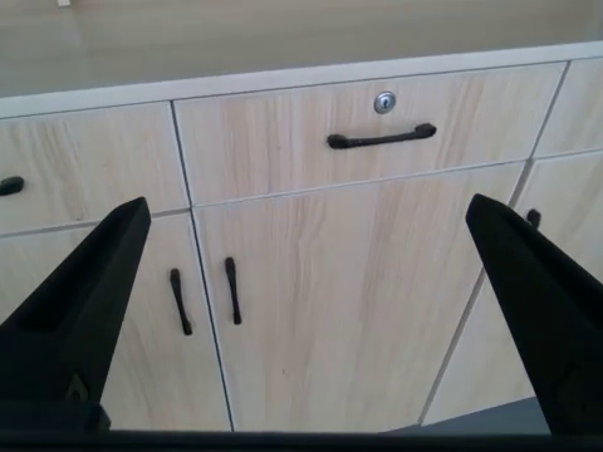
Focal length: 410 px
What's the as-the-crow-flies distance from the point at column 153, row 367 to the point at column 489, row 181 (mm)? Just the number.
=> 609
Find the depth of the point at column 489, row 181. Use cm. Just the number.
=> 62.1
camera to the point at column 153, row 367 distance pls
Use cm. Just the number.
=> 67.4
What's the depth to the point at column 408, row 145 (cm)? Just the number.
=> 54.1
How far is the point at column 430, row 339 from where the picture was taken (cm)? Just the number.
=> 87.6
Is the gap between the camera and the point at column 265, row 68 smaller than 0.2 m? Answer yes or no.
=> No
